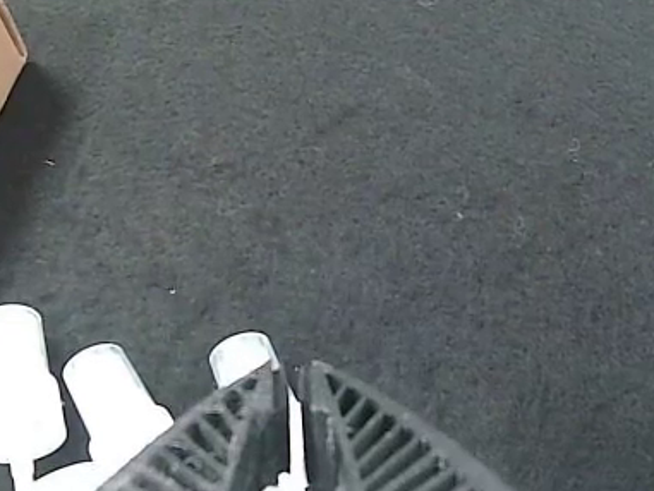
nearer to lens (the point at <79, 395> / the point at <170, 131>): the point at <79, 395>
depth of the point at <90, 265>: 9.8 inches
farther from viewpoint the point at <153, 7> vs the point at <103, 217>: the point at <153, 7>
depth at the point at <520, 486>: 7.8 inches
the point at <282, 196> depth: 10.1 inches
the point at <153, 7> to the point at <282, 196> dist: 4.4 inches
